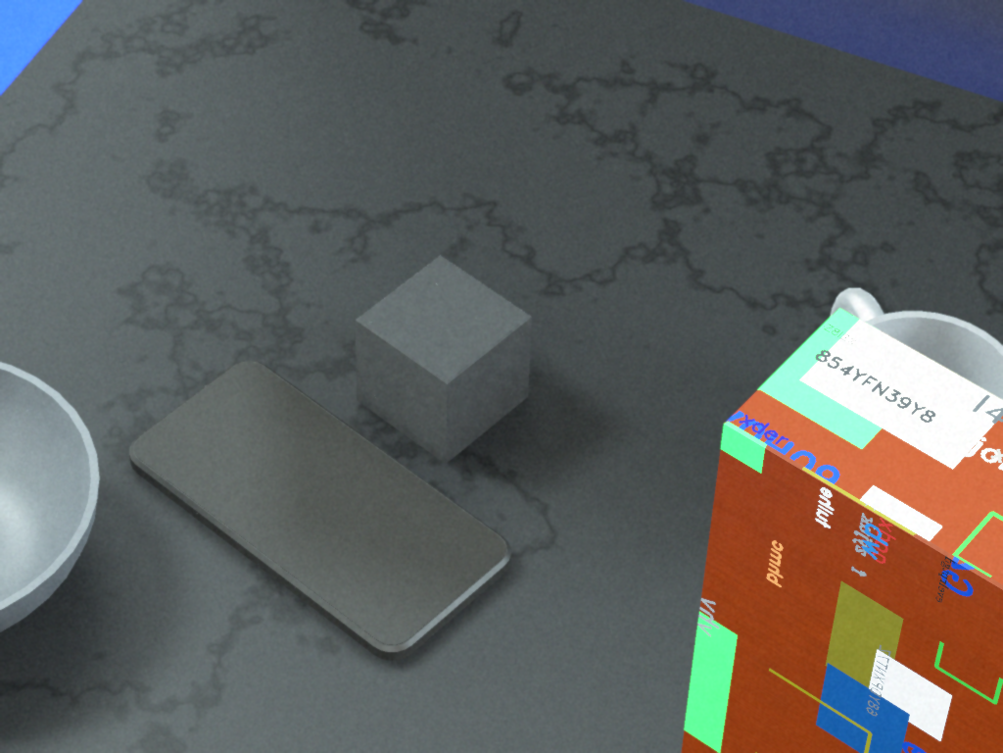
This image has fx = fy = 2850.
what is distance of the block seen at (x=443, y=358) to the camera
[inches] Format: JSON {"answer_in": 41.9}
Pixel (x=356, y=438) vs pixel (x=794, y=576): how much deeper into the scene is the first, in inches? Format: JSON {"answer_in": 12.6}
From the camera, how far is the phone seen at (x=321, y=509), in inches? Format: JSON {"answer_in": 42.0}
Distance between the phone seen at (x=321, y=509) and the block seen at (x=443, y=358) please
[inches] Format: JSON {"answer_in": 2.8}
